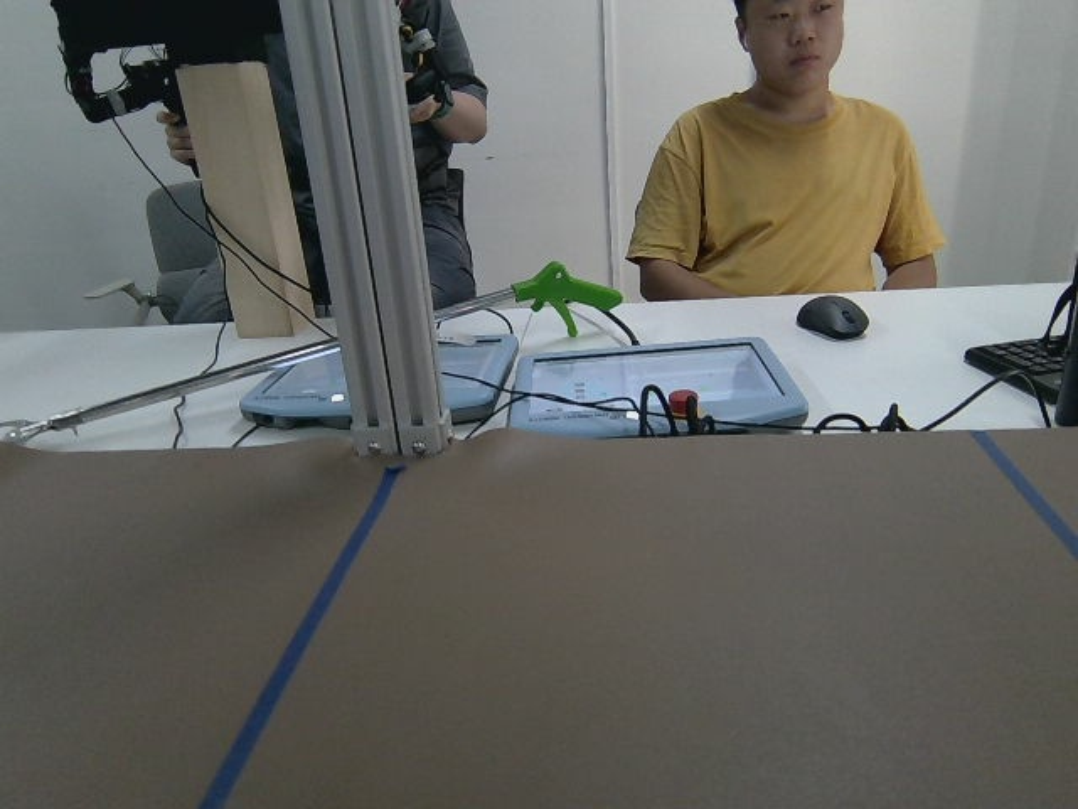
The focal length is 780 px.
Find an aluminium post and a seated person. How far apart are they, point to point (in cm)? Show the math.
Aluminium post: at (364, 221), depth ≈ 49.5 cm
Seated person: at (792, 152), depth ≈ 141.1 cm
Difference across the image ≈ 66.0 cm
Depth difference = 141.1 - 49.5 = 91.6 cm
Distance = sqrt(difference across the image^2 + depth difference^2) = sqrt(66.0^2 + 91.6^2) = 112.9 cm
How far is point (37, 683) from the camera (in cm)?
37.5
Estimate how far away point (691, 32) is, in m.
2.18
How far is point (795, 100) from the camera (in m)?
1.40
